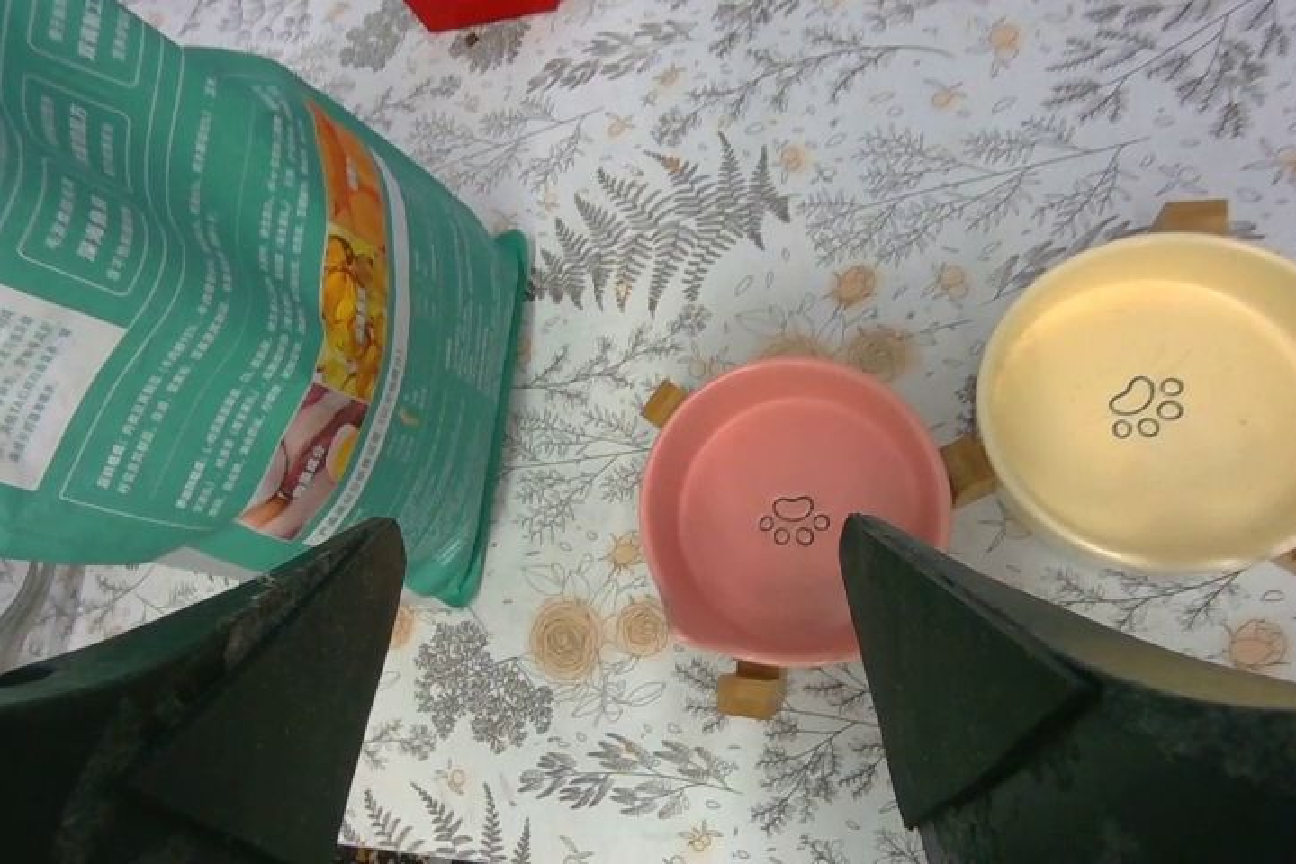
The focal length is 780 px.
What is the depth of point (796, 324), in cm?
39.1
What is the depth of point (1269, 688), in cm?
7.2
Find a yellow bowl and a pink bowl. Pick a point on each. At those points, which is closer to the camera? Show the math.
Yellow bowl: pixel (1181, 369), depth ≈ 30.3 cm
Pink bowl: pixel (794, 445), depth ≈ 35.1 cm
Depths: 30.3 < 35.1
Closer to the camera: yellow bowl
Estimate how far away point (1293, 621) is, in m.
0.295
